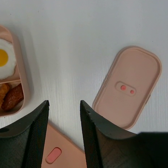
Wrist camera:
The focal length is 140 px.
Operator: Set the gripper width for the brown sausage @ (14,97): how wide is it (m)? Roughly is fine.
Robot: approx. 0.03m
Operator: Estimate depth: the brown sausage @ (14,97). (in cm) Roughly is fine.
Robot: approx. 31cm
